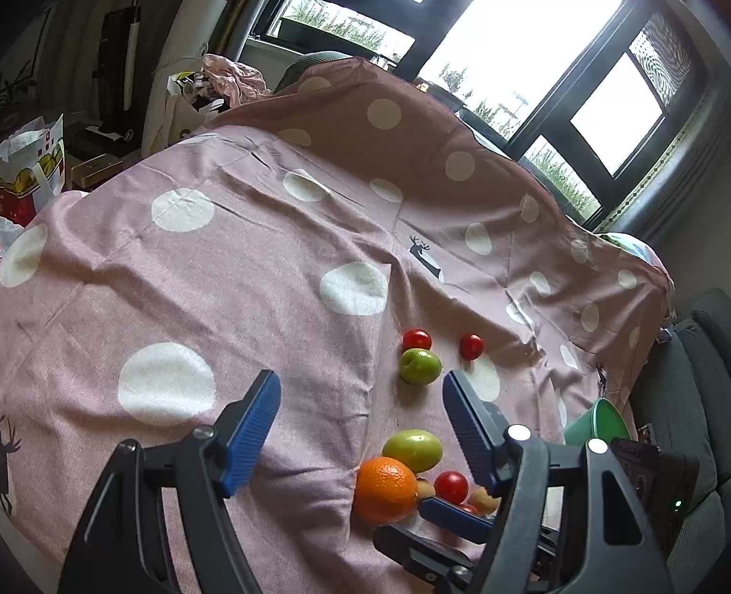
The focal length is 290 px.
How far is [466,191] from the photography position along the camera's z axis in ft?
1.767

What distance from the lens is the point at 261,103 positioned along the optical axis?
420 millimetres

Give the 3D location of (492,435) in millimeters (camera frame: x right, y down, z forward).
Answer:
(38, 41, 73)

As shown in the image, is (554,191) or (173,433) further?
(554,191)

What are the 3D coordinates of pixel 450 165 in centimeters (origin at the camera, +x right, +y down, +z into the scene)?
(17.2, -26.7, 52.5)

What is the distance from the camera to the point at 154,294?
17.1cm

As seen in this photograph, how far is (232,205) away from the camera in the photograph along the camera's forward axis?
0.899 ft

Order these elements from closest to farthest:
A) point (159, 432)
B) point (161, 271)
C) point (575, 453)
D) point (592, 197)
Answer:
point (575, 453), point (159, 432), point (161, 271), point (592, 197)

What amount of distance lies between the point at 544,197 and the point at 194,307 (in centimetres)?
72.9

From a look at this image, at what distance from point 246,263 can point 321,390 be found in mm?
132

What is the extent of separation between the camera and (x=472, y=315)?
33.1 centimetres

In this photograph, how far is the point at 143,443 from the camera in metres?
0.112

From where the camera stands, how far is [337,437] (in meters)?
0.163

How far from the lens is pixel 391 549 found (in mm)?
98

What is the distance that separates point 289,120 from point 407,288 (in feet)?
1.346

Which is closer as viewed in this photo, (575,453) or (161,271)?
(575,453)

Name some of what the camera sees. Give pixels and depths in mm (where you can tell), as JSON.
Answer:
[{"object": "orange", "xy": [386, 489], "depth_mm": 141}, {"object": "green bowl", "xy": [596, 424]}, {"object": "grey sofa", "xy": [709, 370]}]

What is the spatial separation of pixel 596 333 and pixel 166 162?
2.985ft
